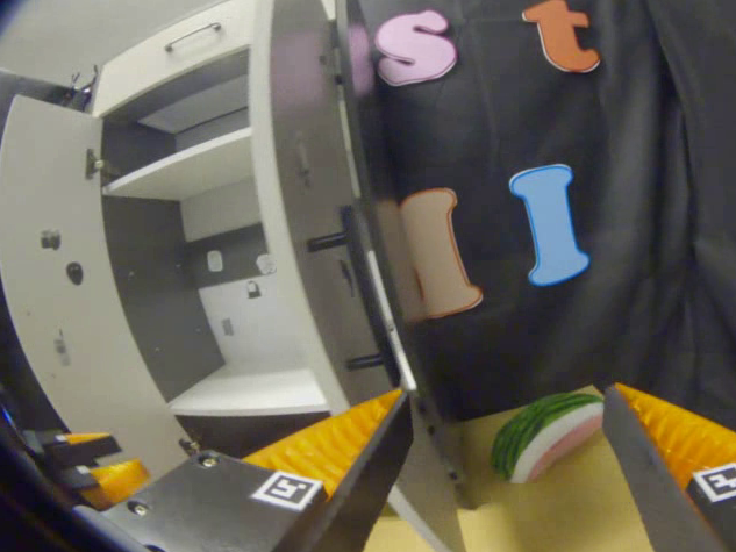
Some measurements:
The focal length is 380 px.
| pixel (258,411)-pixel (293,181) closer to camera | pixel (293,181) |
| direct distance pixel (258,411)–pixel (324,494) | 56.2 cm |
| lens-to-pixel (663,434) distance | 7.9 cm |
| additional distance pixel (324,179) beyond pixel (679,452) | 26.2 cm |
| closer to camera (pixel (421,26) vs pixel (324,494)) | pixel (324,494) |
